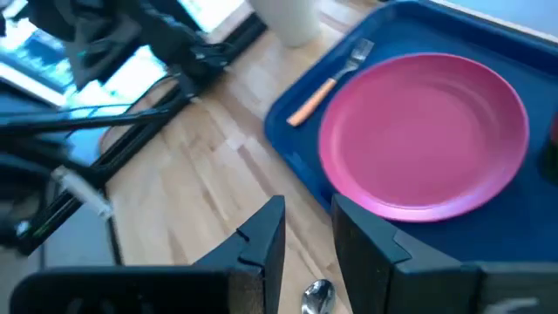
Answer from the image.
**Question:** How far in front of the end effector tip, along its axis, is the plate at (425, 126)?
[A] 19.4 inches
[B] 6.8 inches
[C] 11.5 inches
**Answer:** [C]

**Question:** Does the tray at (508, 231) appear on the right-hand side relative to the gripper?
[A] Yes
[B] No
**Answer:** [A]

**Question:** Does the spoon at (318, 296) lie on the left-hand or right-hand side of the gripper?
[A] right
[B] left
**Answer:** [A]

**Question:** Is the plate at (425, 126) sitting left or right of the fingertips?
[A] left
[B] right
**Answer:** [B]

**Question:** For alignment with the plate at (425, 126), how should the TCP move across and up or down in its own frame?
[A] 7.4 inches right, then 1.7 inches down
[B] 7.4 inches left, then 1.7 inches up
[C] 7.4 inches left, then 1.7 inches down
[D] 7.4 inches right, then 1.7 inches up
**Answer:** [A]

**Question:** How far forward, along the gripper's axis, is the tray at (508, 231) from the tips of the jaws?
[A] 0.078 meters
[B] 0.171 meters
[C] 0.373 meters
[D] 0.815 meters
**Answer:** [B]

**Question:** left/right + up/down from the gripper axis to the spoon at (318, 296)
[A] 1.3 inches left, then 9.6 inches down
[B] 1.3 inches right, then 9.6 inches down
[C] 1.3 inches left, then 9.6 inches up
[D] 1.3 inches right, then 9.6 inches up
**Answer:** [B]

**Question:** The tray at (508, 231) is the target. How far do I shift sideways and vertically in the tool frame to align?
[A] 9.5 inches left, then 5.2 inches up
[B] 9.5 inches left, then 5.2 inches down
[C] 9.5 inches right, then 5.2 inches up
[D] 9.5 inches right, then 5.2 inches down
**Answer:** [D]

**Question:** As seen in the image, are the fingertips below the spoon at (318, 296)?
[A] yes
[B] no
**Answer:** [B]

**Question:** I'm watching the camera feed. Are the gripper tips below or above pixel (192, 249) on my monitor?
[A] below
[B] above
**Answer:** [B]

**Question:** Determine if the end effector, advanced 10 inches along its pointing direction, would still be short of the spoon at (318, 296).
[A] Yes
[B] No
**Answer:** [B]

